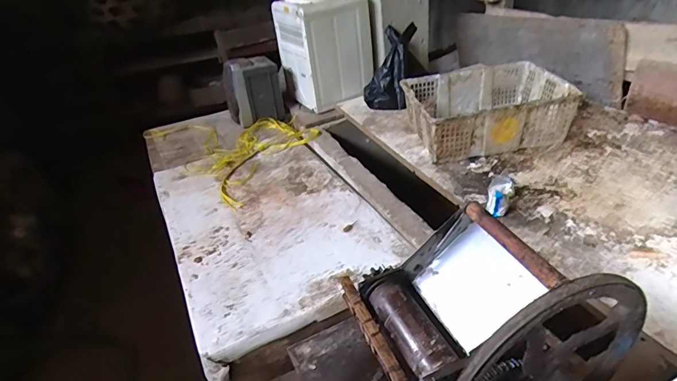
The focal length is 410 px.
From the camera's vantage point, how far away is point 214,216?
123.0cm

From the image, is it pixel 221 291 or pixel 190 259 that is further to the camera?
pixel 190 259

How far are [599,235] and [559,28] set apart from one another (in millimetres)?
964

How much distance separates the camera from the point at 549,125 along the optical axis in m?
1.248

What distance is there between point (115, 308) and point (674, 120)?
2187 mm

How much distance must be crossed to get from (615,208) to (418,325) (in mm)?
769

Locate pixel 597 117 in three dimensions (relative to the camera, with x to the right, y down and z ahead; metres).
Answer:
(0.878, -0.248, 1.386)

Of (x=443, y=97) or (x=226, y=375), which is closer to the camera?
(x=226, y=375)

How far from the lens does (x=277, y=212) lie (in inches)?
47.96

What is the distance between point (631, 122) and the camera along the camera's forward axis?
4.413 ft

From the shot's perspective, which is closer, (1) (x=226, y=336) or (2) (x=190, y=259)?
(1) (x=226, y=336)

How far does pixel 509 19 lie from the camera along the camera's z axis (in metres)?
1.684

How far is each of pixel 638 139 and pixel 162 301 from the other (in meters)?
1.845

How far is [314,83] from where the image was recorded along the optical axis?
1.654 metres

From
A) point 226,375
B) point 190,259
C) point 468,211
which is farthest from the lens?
point 190,259

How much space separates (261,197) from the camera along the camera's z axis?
1.295 m

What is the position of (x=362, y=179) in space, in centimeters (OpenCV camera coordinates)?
(7.8, -3.4, 130.4)

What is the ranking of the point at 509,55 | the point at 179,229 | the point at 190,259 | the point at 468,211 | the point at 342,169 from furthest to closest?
the point at 509,55
the point at 342,169
the point at 179,229
the point at 190,259
the point at 468,211

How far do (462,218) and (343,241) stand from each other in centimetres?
52.0

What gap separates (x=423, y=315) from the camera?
53.3 cm

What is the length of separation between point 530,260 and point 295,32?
1.307 meters

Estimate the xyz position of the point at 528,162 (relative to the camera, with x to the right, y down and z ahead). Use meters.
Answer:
(0.565, -0.083, 1.216)

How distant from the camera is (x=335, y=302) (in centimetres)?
92.3
